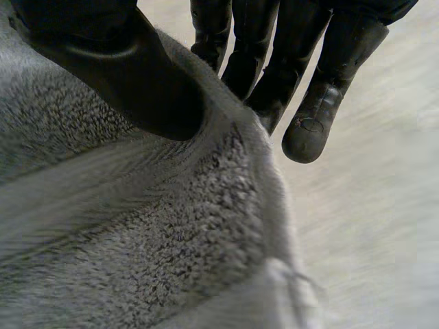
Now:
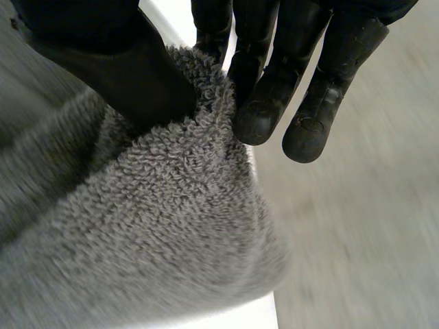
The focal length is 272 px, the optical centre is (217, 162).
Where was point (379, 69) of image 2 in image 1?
out of view
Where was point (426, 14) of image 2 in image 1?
out of view
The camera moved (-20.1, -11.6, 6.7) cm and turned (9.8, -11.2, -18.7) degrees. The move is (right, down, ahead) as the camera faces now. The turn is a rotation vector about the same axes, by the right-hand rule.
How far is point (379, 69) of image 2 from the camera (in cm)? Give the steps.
Match in image 1: out of view, so can't triangulate
Estimated depth ≈ 63.3 cm
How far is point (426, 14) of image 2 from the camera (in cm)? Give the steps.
Match in image 1: out of view, so can't triangulate
Estimated depth ≈ 62.3 cm
